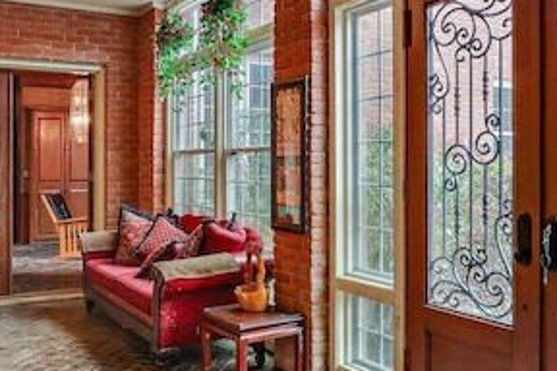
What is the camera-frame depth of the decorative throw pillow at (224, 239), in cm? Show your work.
Edges: (203, 239), (247, 239)
Actual size parallel to the image plane ≈ 32.3 cm
Size in pixels = 247 - 203 = 44 px
Focal length ≈ 610 px
Distance from the camera = focal length * actual size / size in pixels = 610 * 32.3 / 44 = 447.8 cm
